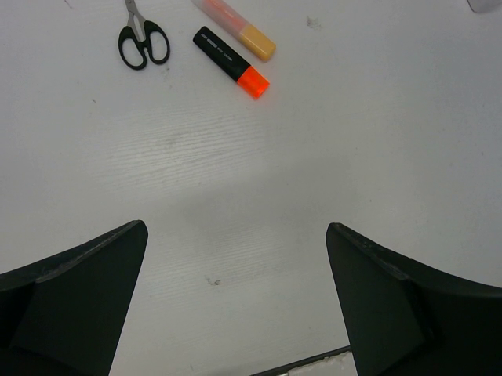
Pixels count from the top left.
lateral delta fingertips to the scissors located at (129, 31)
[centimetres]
13.6 centimetres left to line up with the scissors located at (129, 31).
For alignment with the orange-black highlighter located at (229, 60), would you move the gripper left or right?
Looks like left.
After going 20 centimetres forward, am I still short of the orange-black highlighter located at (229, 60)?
Yes
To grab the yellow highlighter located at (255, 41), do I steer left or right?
Looks like right.
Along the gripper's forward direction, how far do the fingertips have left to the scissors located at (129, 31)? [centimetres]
The scissors located at (129, 31): 29.4 centimetres.
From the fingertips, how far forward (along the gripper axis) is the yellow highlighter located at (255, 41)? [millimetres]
Roughly 295 millimetres ahead of the tips.
